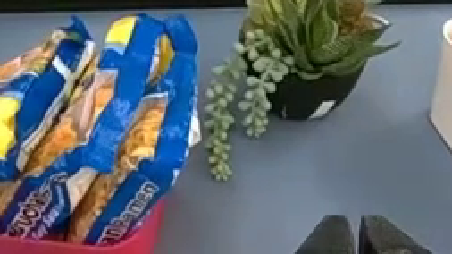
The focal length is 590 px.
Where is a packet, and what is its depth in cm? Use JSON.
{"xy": [125, 192], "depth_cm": 27.2}
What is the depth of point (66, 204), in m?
0.281
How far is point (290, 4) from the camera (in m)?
0.410
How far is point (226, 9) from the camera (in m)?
0.581
